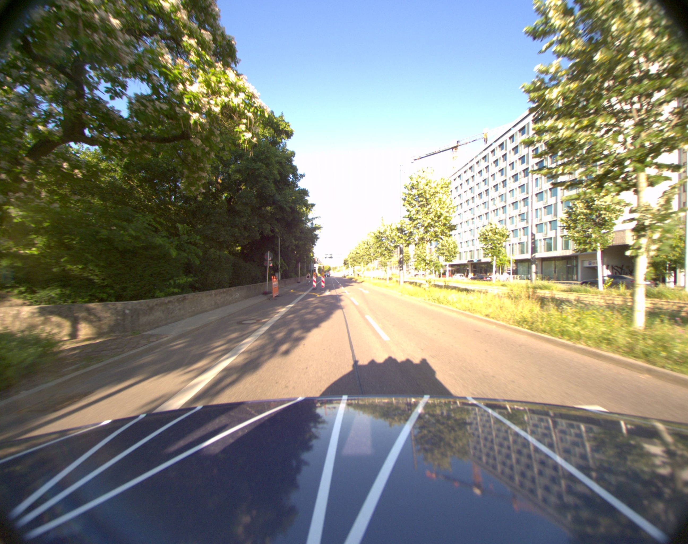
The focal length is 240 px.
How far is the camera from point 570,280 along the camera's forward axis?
132ft

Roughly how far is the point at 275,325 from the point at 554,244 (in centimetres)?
5036

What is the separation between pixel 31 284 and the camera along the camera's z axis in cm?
576

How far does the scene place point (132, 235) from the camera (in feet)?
24.1

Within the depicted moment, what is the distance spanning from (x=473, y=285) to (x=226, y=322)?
22378mm

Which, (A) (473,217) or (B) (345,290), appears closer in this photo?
(B) (345,290)

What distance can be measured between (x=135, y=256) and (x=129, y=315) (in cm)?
241

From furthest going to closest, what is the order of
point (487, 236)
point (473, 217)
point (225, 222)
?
1. point (473, 217)
2. point (487, 236)
3. point (225, 222)

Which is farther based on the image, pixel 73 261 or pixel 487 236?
pixel 487 236

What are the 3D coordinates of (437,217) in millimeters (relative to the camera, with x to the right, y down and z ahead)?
(5016, -3095, 13115)

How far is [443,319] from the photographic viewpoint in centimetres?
783

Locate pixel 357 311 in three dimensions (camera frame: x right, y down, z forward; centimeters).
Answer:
(52, 151, 986)

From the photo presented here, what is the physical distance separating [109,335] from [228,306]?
18.3 ft

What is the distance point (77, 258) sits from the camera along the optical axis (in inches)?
245

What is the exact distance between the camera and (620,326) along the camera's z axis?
4.79 meters

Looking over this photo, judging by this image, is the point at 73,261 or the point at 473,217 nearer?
the point at 73,261

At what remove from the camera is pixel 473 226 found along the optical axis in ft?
210

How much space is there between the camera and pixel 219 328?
25.0 ft

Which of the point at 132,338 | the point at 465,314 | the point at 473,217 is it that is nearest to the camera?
the point at 132,338

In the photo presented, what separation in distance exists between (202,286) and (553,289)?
73.2 feet

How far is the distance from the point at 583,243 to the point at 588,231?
1.28 meters

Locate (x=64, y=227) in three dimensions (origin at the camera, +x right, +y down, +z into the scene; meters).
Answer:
(-7.38, -1.24, 6.34)

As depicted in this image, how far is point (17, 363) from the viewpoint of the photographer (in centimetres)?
332
